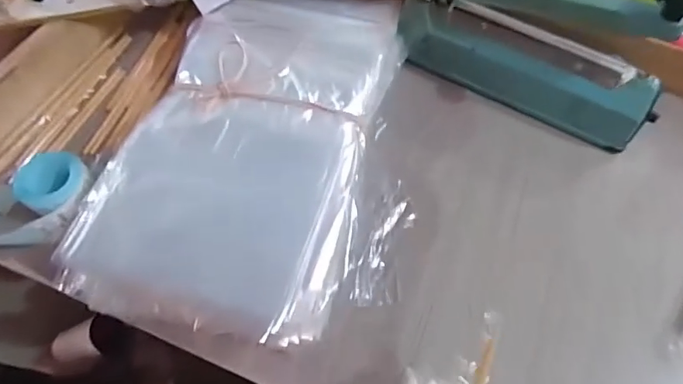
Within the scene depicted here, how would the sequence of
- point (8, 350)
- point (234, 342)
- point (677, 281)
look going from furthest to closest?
point (8, 350) → point (677, 281) → point (234, 342)

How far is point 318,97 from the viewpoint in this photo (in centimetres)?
48.3

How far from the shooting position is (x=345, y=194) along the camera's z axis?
44.1cm

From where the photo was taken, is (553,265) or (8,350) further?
(8,350)

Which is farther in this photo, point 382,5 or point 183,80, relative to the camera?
point 382,5

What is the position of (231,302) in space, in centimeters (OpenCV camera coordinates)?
(-8.9, 9.0, 40.4)

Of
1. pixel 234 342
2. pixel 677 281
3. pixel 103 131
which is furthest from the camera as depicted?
pixel 103 131

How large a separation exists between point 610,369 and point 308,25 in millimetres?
465

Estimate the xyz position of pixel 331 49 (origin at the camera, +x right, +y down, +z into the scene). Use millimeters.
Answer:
(-10, -161, 513)

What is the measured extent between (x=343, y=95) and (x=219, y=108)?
0.414 feet

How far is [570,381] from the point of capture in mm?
413

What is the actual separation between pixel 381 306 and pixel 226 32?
0.339 meters

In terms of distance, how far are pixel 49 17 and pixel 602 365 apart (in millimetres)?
671

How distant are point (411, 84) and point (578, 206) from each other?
23.9 centimetres

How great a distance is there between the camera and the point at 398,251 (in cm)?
47.1

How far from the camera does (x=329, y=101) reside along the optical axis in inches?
18.96

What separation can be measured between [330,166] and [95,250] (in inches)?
8.37

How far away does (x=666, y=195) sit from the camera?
0.487 metres

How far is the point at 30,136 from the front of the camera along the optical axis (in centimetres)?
53.2

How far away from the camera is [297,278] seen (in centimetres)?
40.8

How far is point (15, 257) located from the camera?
464mm

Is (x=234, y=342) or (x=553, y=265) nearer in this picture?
(x=234, y=342)

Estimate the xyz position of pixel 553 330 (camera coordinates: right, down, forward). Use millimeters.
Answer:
(197, 127, 430)
